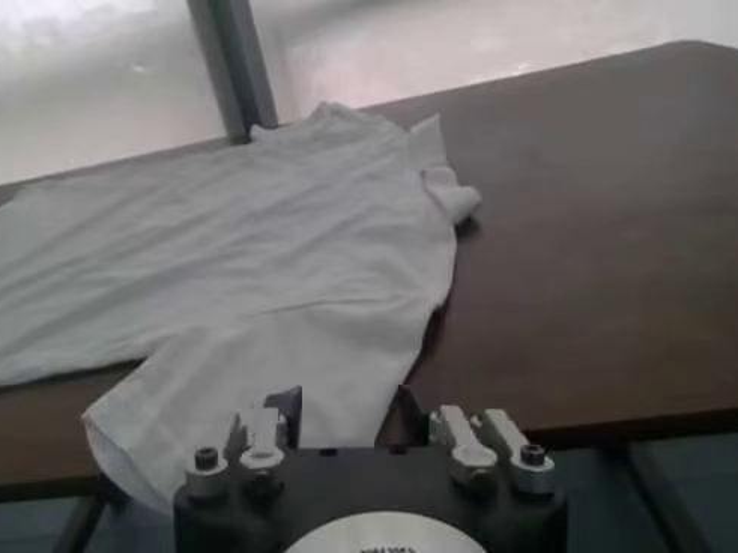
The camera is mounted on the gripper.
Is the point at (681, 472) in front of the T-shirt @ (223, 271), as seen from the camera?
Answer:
No
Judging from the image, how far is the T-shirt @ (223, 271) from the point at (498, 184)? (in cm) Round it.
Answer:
23 cm
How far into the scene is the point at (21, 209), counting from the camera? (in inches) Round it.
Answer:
23 in
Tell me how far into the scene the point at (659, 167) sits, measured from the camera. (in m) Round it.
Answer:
0.39 m
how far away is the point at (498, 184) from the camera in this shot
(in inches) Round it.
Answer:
16 in
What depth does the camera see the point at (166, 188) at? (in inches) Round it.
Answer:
22 in
